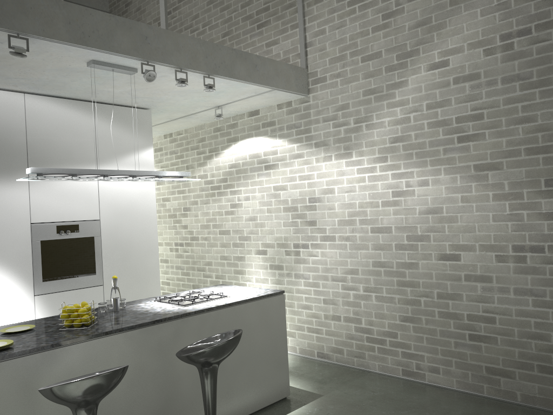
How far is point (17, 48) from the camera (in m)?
3.185
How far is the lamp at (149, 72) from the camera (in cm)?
394.3
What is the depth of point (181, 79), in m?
4.139
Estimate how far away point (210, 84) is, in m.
4.362
